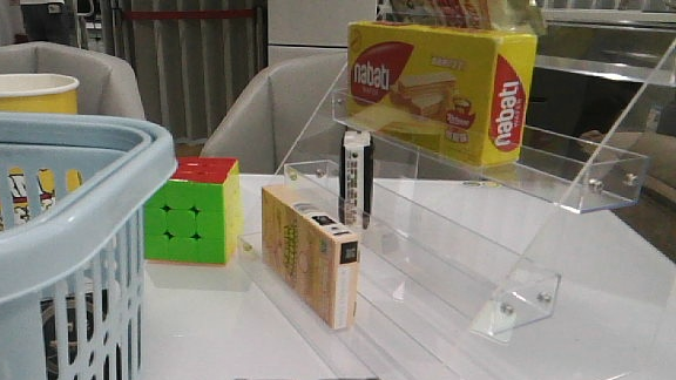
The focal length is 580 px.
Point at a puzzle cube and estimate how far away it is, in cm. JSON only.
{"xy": [191, 212], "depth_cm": 58.5}
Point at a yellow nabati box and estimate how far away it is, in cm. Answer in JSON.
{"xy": [440, 82], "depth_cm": 45.5}
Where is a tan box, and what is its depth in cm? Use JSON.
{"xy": [310, 251], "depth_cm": 51.2}
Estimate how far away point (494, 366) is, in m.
0.46
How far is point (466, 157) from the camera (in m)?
0.45
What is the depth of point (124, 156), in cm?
29.2
